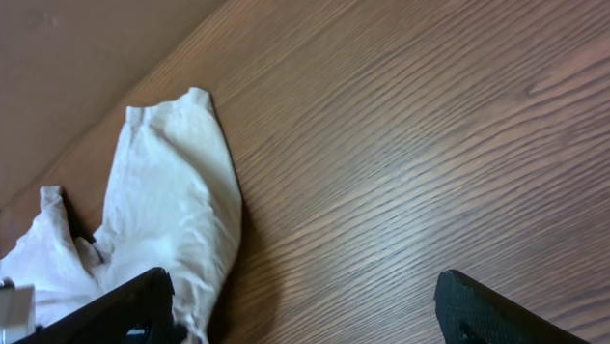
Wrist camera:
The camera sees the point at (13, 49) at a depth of 43.2 cm.
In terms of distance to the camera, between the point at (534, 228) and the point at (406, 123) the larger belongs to the point at (406, 123).
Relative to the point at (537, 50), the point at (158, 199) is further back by 13.9 cm.
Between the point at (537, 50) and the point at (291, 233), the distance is 30.5 cm.
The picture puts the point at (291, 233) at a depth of 36.2 cm.
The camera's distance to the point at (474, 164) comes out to 29.4 cm.
